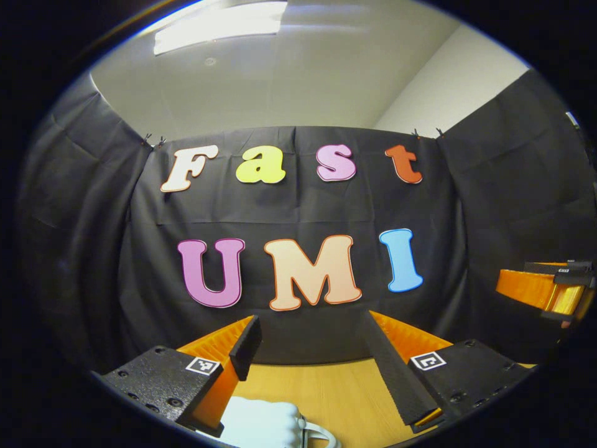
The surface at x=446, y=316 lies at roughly 22.0in from the camera.
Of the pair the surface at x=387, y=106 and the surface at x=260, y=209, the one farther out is the surface at x=387, y=106.
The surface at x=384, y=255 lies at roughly 27.6in from the camera.
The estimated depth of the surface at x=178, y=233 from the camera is 28.1in.
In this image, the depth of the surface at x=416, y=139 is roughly 34.2in.
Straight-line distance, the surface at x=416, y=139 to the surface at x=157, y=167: 55.5in.
